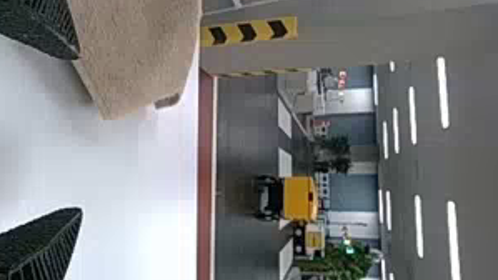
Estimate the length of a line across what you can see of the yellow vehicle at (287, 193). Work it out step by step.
Real size ≈ 51.0 cm
Edges: (287, 179), (287, 219)
Apparent size = 219 - 179 = 40 px
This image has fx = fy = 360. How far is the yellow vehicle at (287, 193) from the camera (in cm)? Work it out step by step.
Depth = focal length · real size / apparent size = 360 · 51.0 / 40 = 459.0 cm
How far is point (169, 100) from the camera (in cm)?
38.6
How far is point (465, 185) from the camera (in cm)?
497.8
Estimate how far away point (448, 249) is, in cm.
576.2
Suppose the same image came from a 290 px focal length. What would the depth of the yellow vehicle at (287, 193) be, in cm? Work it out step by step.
Depth = focal length · real size / apparent size = 290 · 51.0 / 40 = 369.8 cm
